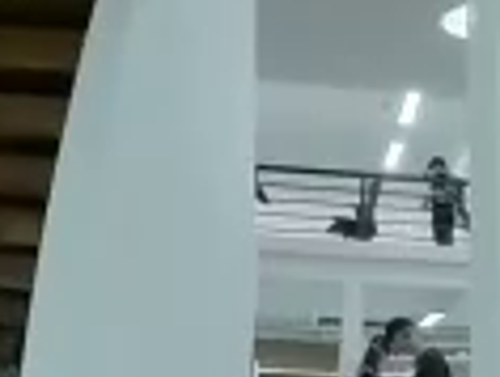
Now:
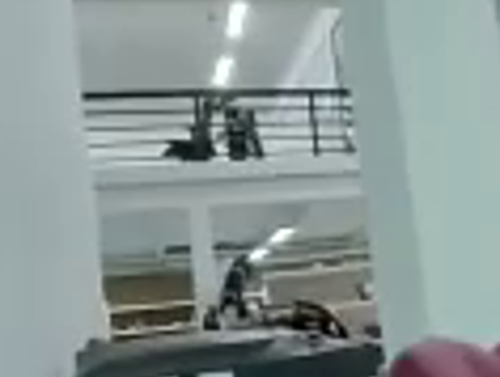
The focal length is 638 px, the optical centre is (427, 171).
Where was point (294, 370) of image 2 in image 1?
out of view
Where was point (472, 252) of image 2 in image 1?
out of view
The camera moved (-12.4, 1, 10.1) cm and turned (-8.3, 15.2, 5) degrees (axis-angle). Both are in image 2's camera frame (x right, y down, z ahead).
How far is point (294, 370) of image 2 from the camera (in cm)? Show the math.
Match in image 1: out of view, so can't triangulate
Depth ≈ 128.6 cm
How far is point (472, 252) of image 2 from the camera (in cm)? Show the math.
Match in image 1: out of view, so can't triangulate
Depth ≈ 100.0 cm
